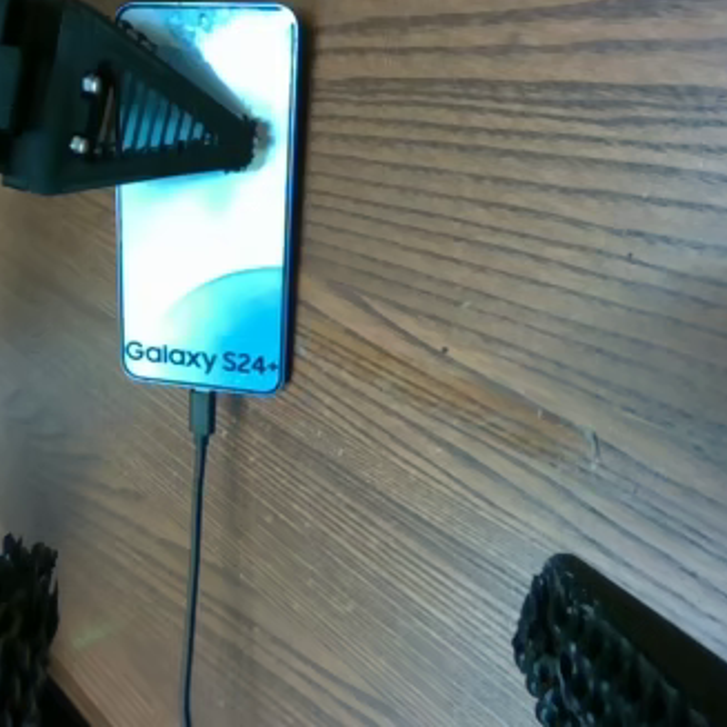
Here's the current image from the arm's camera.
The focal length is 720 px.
Question: Lateral shift needed to align the end effector with the phone?
Answer: Left by 4.4 cm.

Question: Going 50 cm along the direction the fingers point: short of the phone still? Yes or no?
Answer: No.

